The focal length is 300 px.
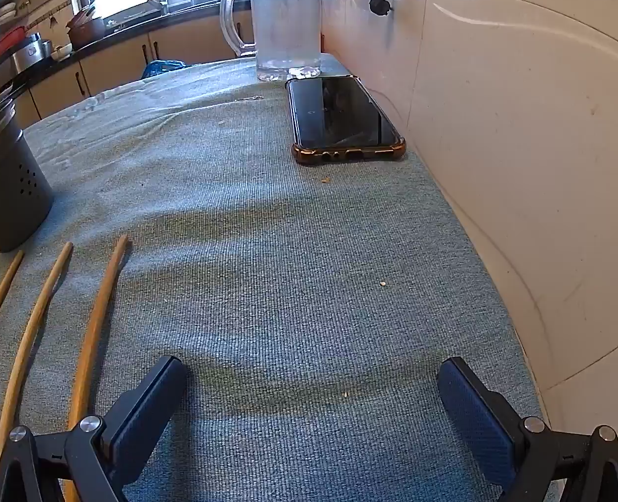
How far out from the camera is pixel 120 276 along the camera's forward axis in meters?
0.138

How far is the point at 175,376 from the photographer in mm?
98

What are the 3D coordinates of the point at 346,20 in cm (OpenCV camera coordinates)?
(9.7, -62.7, 64.1)

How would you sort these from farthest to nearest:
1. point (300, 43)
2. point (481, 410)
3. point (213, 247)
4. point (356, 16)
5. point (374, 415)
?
point (356, 16), point (300, 43), point (213, 247), point (374, 415), point (481, 410)

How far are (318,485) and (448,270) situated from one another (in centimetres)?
11.3

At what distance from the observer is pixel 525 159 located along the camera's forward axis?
0.230 metres

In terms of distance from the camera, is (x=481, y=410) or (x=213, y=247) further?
(x=213, y=247)

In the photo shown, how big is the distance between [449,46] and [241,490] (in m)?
0.456

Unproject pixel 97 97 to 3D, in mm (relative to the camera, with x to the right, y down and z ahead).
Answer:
(-349, -262, 365)

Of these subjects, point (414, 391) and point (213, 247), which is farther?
point (213, 247)

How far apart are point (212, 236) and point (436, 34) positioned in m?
0.400

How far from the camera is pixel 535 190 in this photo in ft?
0.737

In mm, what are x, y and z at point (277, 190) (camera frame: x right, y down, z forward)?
(-19, -36, 179)

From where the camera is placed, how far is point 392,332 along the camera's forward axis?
11.9cm

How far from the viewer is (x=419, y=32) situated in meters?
0.350

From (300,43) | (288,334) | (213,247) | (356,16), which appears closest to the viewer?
(288,334)

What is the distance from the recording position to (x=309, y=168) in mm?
194

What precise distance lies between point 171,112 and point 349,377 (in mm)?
296

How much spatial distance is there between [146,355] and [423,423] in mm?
116

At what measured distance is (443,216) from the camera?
165mm

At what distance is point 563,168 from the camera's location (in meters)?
0.183

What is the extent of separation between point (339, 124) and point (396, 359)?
0.176m

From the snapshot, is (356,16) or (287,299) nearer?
(287,299)
